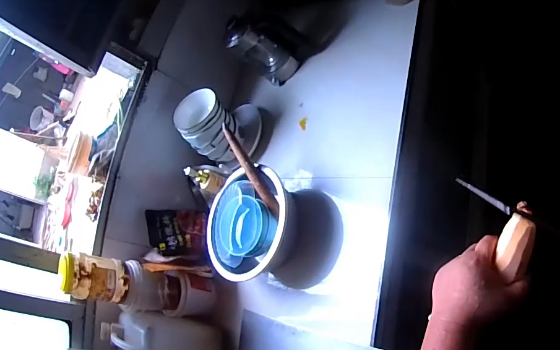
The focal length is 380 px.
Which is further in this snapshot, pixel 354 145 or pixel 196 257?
pixel 196 257

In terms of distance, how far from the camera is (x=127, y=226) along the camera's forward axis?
3.008 feet

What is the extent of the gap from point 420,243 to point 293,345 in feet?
1.192

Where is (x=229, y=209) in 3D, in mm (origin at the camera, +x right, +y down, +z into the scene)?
(-112, 74, 833)

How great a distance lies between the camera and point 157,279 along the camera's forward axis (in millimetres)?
882

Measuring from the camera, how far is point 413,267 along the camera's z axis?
75.9 centimetres

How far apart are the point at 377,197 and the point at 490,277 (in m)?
0.417

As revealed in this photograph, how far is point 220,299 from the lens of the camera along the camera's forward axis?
0.969 m

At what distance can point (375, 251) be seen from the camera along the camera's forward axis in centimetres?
73.9

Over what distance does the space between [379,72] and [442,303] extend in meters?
0.605

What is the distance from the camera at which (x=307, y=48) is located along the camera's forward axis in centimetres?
100.1

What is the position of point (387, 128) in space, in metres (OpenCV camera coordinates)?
(0.223, -0.098, 0.776)

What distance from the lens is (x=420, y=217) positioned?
79.2 centimetres

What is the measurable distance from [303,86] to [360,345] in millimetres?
650

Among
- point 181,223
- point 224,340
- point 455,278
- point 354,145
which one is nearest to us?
point 455,278

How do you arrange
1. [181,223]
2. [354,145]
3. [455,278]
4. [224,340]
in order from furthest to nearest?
[181,223]
[224,340]
[354,145]
[455,278]

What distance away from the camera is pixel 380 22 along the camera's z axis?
2.930 feet

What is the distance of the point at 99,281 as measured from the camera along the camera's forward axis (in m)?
0.763

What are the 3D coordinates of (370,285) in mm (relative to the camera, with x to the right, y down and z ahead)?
(170, 215, 707)

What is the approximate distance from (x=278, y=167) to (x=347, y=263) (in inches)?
11.43

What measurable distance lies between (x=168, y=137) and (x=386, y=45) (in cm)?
61.2

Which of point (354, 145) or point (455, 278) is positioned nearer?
point (455, 278)
